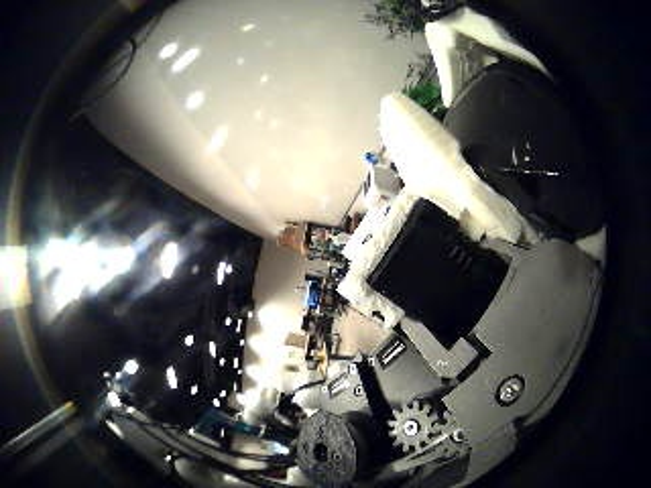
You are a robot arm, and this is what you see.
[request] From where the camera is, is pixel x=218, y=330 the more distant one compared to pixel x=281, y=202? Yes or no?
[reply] Yes
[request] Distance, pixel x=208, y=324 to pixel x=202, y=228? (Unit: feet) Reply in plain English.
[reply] About 9.0 feet.
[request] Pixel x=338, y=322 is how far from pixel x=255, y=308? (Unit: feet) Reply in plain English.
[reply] roughly 11.4 feet
